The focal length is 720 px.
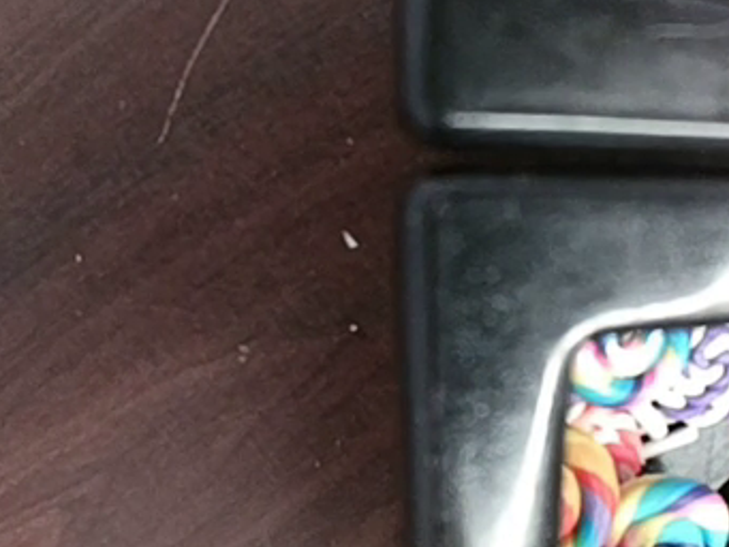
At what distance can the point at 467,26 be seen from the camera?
0.039 meters

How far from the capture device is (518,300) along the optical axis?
0.042 m

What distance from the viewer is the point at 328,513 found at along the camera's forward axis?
18.4 centimetres

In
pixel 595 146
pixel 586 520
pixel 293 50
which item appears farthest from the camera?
pixel 293 50

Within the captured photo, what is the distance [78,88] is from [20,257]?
1.84 inches

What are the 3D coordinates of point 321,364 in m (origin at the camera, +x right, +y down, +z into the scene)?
(-0.011, 0.023, 0.180)

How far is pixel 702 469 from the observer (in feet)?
0.398

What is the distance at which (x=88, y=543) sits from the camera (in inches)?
7.38

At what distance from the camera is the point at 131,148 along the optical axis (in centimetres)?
17.6

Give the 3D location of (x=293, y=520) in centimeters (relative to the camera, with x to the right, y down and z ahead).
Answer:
(-2.0, 6.5, 18.5)

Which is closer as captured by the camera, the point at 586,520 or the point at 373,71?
the point at 586,520

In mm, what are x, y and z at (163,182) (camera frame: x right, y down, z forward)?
(-51, -22, 176)

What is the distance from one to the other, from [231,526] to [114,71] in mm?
122

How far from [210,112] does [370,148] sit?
41mm

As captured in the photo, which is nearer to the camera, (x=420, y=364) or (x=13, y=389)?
(x=420, y=364)

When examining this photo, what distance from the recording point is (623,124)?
0.130 feet

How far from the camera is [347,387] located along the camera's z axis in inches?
7.10

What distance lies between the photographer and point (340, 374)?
0.591 feet

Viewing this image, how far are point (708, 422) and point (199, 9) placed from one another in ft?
0.493

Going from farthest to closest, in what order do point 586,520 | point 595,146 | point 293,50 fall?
point 293,50
point 586,520
point 595,146

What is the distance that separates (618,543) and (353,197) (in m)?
0.102

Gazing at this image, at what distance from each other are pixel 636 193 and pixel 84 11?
0.562 feet
